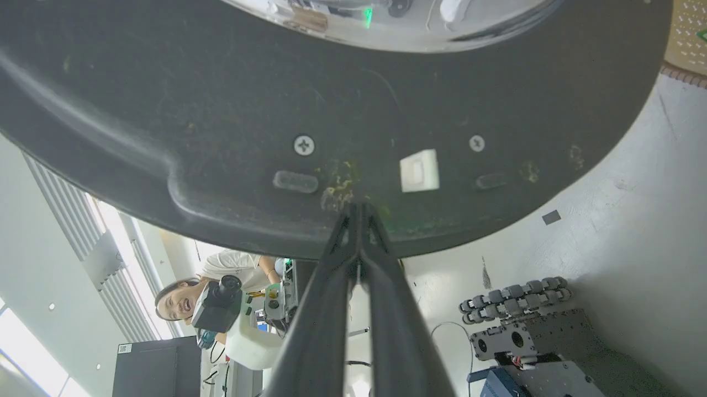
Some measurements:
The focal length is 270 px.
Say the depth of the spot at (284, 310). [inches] 9.4
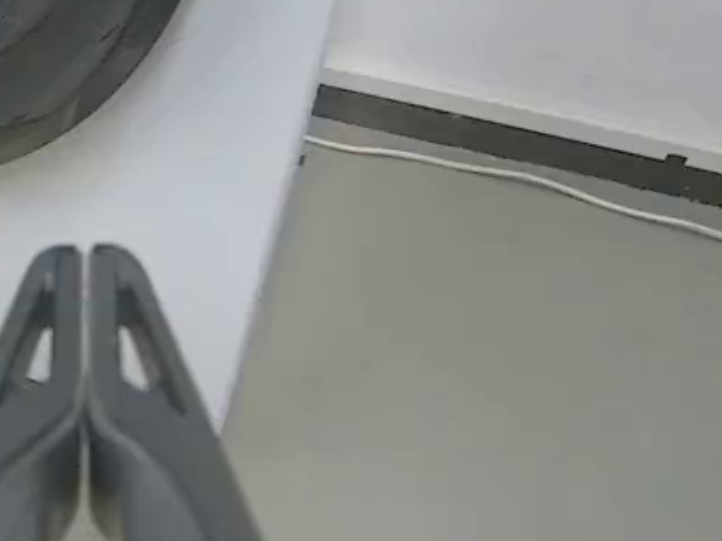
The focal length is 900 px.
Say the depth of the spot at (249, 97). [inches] 19.8
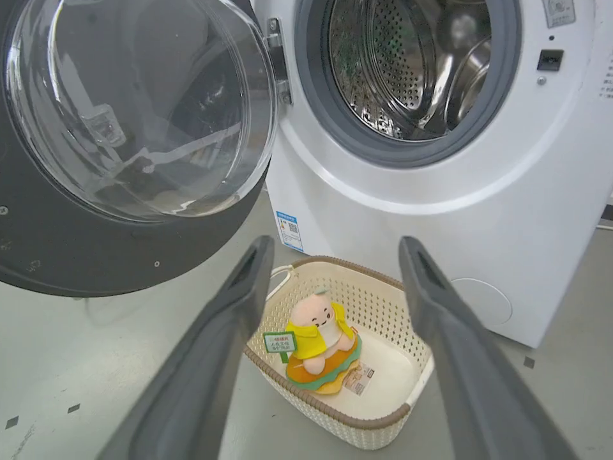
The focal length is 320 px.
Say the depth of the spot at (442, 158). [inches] 18.4
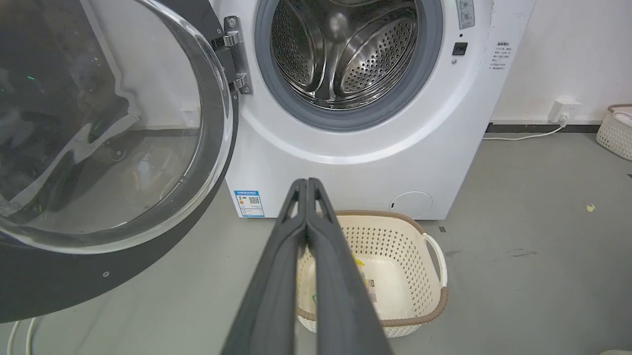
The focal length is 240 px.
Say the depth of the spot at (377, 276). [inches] 23.3
